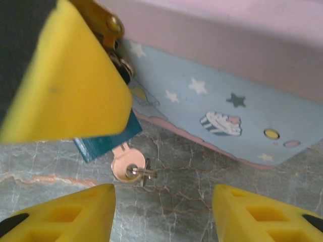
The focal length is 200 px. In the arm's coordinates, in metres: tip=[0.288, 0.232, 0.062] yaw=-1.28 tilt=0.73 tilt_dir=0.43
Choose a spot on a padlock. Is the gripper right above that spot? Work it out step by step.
Padlock: pixel (107, 140)
Going straight down, the gripper lands at: (172, 187)
Error right in the picture ≈ -0.016 m
Error up in the picture ≈ 0.019 m
Picture right, in the arm's axes = (cos(yaw), sin(yaw)) = (cos(-1.28), sin(-1.28)) = (0.287, -0.958)
Picture up, in the arm's axes = (-sin(yaw), cos(yaw)) = (0.958, 0.287)
Move = error right × picture right + error up × picture up = -0.016 × (0.287, -0.958) + 0.019 × (0.958, 0.287) = (0.014, 0.021) m
Target = tip + move = (0.288, 0.232) + (0.014, 0.021) = (0.302, 0.253) m
Length of the move = √(0.014² + 0.021²) = 0.025 m
Lined up (within 0.02 m)? 0.025 ≥ 0.02, so no
